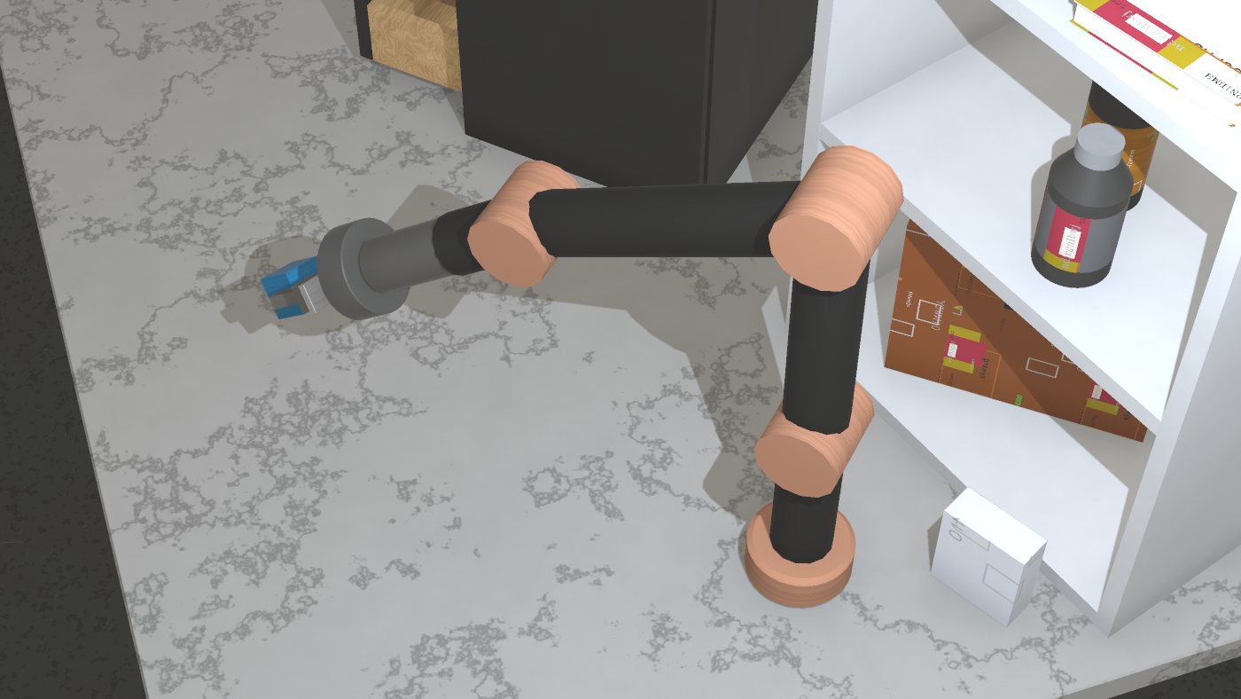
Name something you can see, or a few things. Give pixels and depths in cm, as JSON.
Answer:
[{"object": "box", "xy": [987, 556], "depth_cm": 143.6}]

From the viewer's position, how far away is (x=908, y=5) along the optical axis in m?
1.44

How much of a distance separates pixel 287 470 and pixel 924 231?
50.9 cm

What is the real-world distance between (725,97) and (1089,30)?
50.2 cm

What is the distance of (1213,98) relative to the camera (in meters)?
1.15

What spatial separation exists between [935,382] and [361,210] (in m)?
0.50

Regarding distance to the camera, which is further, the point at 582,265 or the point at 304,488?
the point at 582,265

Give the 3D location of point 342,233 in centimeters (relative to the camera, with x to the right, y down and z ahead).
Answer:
(-20.2, -8.4, 149.3)

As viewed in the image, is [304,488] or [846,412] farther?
[304,488]

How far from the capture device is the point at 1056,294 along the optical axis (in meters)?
1.36

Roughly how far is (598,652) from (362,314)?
300mm

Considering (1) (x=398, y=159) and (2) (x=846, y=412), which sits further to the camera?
(1) (x=398, y=159)

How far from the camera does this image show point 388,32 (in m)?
1.79

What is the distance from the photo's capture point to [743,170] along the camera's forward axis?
5.800ft

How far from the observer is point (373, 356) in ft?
5.36

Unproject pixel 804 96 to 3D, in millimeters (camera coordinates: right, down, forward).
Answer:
(163, -225, 1828)

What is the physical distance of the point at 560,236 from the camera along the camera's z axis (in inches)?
53.80

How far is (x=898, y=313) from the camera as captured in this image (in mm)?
1557
